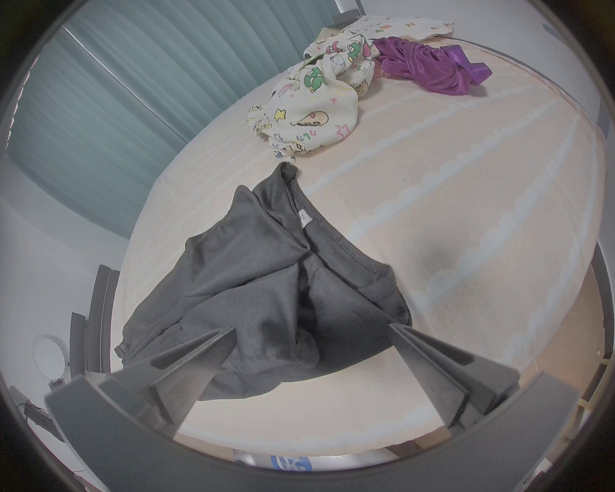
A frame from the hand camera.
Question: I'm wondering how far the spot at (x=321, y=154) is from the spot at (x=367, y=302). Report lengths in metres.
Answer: around 0.191 m

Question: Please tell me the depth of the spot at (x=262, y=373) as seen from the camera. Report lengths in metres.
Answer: around 0.113 m

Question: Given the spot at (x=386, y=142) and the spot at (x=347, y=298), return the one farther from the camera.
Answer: the spot at (x=386, y=142)

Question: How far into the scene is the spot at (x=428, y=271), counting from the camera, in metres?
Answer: around 0.105 m

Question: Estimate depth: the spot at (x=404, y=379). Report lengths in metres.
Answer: around 0.083 m

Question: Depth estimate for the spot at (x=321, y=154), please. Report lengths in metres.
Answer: around 0.205 m

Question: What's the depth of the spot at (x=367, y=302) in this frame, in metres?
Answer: around 0.104 m

